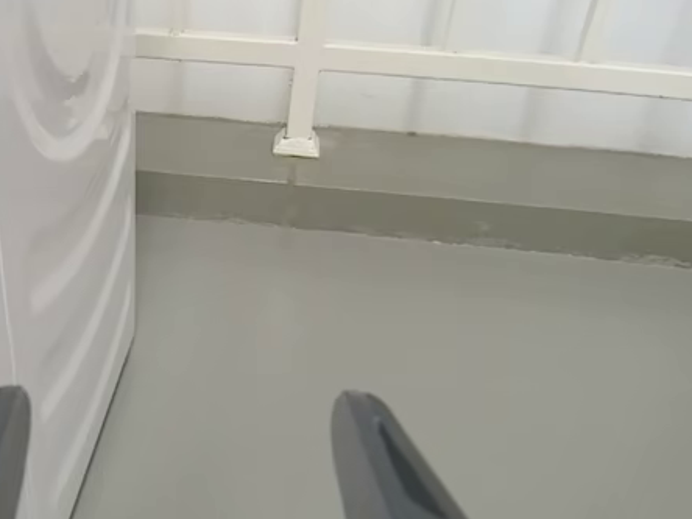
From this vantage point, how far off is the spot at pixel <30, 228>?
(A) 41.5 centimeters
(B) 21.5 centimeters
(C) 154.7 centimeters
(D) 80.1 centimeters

(A)

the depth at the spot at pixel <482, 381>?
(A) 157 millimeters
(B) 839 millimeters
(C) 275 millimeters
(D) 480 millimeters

(B)

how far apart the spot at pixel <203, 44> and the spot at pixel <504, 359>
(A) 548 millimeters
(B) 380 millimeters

(A)

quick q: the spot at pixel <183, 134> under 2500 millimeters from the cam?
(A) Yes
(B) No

(A)

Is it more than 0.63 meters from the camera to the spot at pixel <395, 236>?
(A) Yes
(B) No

(A)

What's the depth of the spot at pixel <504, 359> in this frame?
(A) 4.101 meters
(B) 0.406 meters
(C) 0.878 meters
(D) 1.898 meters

(C)

